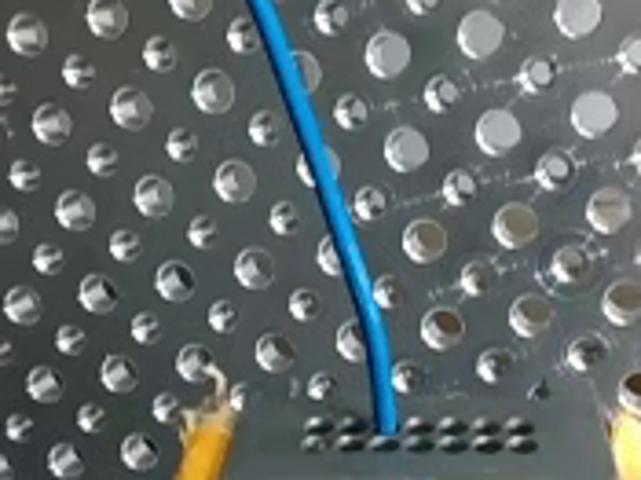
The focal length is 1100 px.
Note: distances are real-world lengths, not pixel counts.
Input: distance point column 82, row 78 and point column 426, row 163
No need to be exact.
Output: 0.08 m
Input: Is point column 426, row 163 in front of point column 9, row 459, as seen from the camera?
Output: yes
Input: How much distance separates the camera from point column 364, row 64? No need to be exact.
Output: 0.23 m
